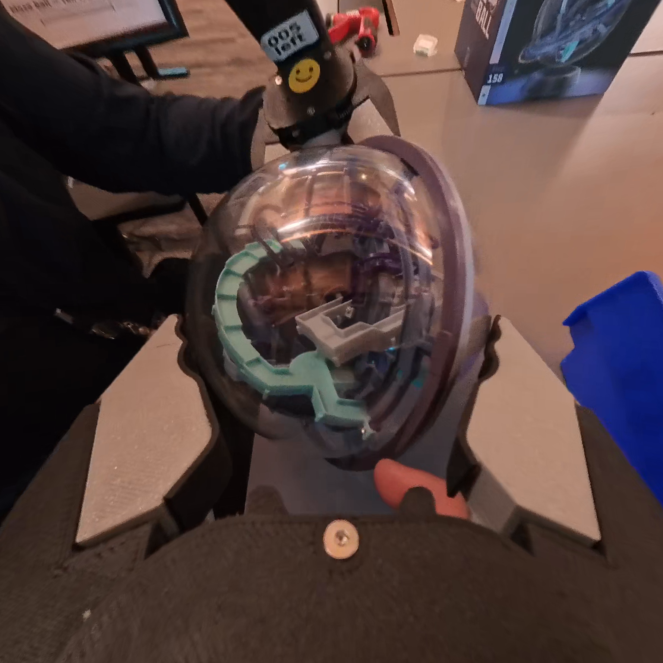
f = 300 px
What distance is the spot at column 70, row 69 from the camera at? Use inches. Return JSON. -> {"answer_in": 12.6}
The spot at column 593, row 455 and the spot at column 505, row 227: which of them is farther from the lens? Return JSON. -> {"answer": "spot at column 505, row 227"}
Measure the straight-line distance from the spot at column 648, row 433 to the spot at column 259, row 263. Use inches. Return JSON. -> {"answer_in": 7.9}
Is the distance from the camera to the spot at column 70, row 367 smaller than the distance from the camera to the spot at column 284, row 287? Return JSON. -> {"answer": false}
